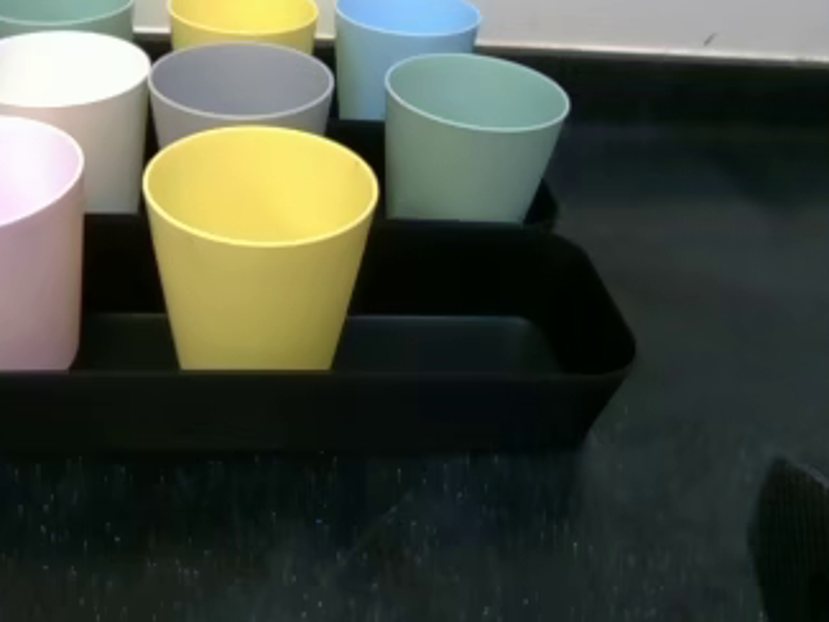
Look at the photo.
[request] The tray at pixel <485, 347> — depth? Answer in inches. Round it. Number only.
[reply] 13
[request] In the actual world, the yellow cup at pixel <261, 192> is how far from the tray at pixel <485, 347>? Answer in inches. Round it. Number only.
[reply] 5
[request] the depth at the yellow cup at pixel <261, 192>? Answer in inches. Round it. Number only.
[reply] 12
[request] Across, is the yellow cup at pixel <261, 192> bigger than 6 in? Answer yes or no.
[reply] No.
